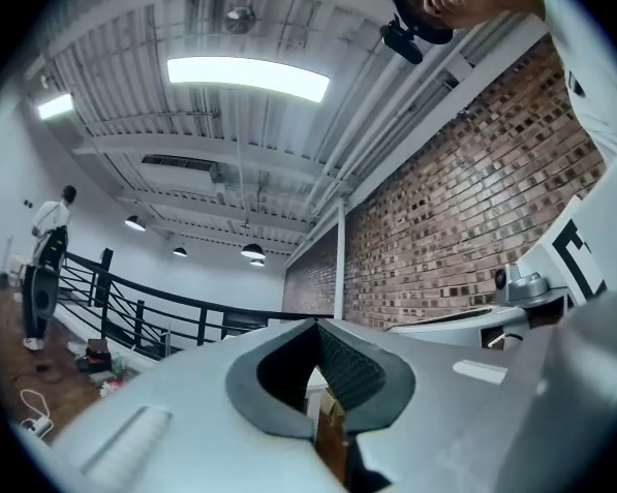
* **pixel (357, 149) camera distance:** 1401 millimetres
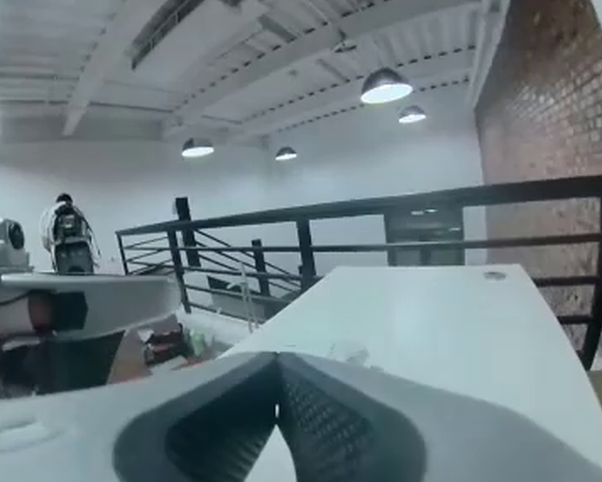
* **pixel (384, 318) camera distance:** 546 millimetres
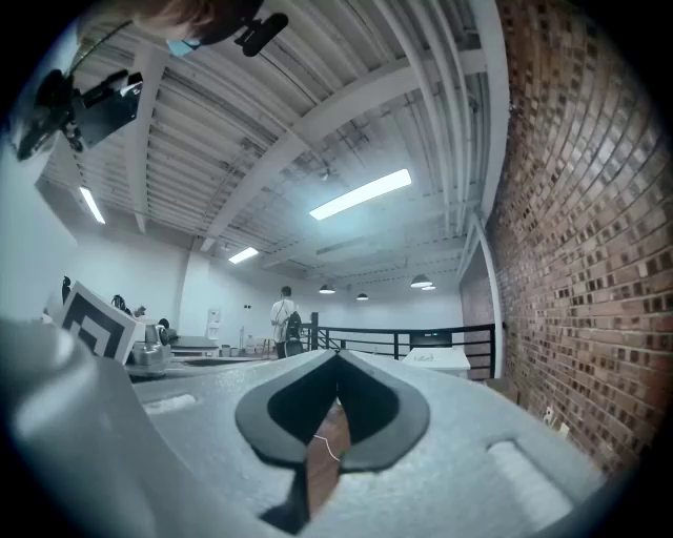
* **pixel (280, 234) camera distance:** 3559 millimetres
